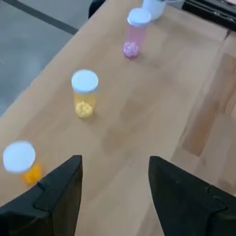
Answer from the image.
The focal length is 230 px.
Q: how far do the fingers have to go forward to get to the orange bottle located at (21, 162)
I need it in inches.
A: About 2.6 in
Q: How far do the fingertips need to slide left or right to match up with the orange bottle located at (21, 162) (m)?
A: Left 0.073 m
